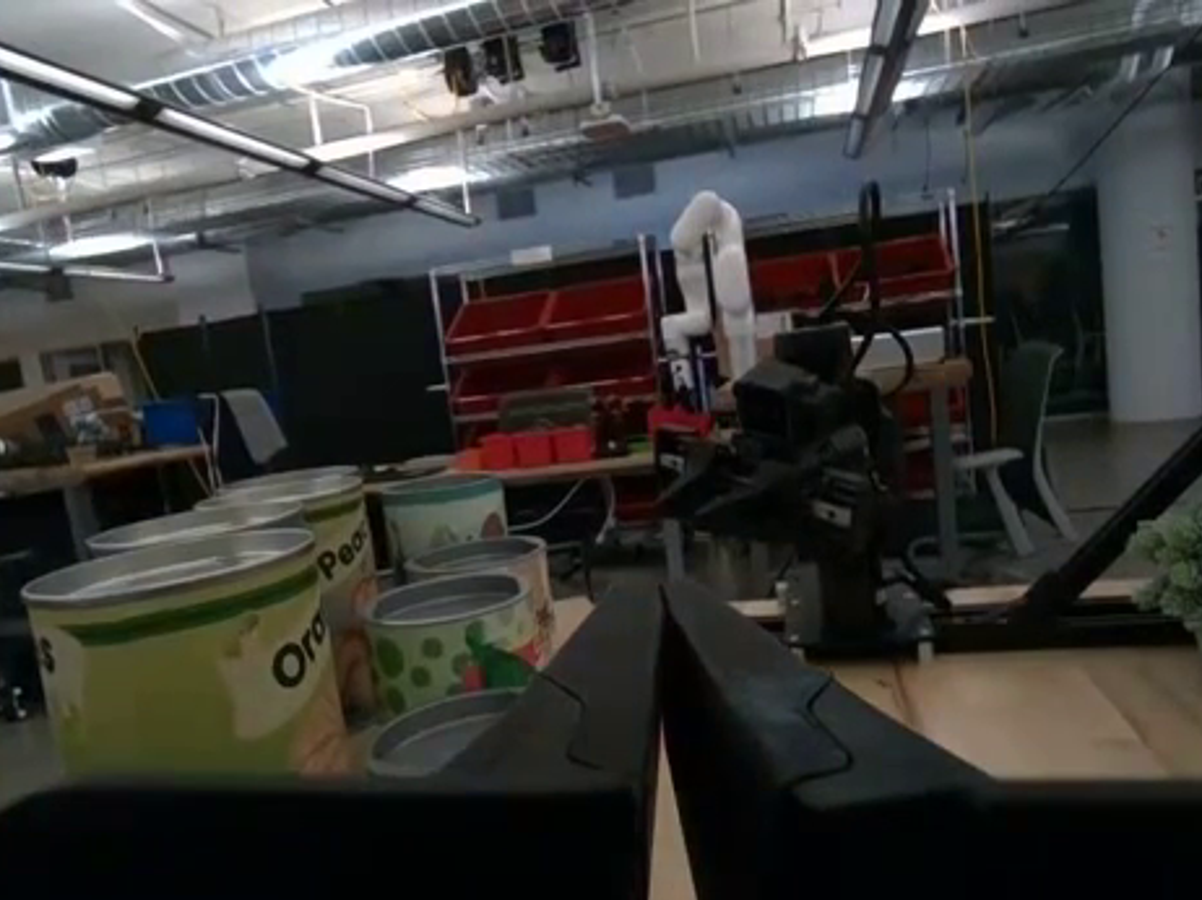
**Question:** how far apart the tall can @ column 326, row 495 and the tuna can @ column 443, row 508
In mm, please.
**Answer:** 95mm.

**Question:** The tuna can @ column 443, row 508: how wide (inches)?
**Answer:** 1.3in.

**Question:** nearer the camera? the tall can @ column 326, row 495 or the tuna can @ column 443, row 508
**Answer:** The tall can.

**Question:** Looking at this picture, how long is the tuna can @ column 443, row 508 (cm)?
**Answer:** 5.8cm.

